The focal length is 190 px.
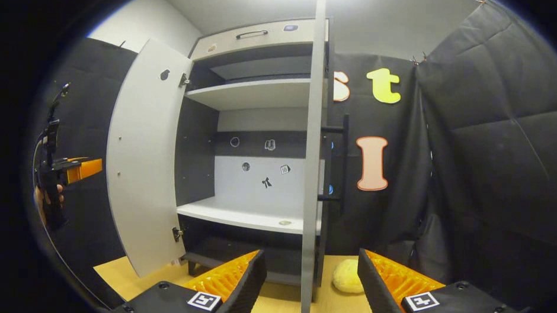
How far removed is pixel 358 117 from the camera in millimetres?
278

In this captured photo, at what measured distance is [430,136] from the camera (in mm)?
225

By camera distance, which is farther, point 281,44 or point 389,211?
point 389,211

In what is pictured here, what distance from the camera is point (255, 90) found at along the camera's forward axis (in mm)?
151

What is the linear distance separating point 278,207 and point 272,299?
0.116 meters

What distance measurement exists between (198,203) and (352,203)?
219mm

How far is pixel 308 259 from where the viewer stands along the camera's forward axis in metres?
0.058

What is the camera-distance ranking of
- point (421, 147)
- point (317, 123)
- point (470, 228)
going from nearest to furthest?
point (317, 123) → point (470, 228) → point (421, 147)

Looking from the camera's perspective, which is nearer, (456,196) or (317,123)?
(317,123)

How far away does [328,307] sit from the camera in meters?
0.126

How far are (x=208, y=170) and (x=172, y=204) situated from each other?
69 mm

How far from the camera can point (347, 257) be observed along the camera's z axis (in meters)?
0.241

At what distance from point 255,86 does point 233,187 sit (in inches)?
5.10

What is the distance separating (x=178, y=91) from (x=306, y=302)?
190mm

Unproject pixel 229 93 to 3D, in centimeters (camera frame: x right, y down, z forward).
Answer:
(-4.6, -6.4, 15.6)

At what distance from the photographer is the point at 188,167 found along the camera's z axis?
0.171 meters

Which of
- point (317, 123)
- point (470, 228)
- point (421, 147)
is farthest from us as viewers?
point (421, 147)

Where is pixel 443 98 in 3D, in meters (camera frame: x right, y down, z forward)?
(0.221, -0.102, 0.177)

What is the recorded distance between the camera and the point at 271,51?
0.151 meters

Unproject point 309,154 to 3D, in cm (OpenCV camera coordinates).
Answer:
(1.0, -0.1, 6.0)

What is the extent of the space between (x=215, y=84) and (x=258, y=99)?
0.069 m

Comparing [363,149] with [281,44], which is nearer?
[281,44]

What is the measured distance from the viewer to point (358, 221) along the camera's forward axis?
26.3cm
